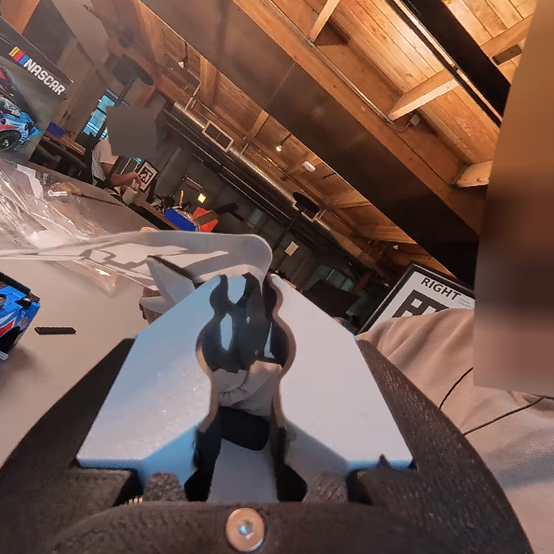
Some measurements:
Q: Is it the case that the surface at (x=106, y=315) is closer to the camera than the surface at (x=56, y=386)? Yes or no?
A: No
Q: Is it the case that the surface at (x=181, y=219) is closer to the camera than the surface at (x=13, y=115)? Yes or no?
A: No
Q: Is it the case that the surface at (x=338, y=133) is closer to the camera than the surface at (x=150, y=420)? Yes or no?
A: No
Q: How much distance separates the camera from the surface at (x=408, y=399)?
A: Close to 0.078 meters.
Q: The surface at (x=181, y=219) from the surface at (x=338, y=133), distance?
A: Estimated: 2.481 meters.
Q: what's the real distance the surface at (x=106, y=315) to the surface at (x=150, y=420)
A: roughly 0.453 meters
